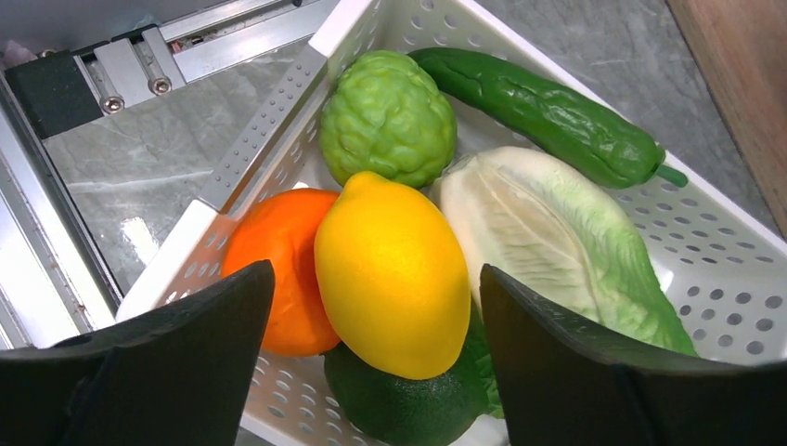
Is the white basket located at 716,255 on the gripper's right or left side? right
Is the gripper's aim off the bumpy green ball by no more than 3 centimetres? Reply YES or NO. YES
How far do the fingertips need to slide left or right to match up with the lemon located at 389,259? 0.5 centimetres to the right
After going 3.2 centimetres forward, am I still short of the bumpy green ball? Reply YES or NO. YES
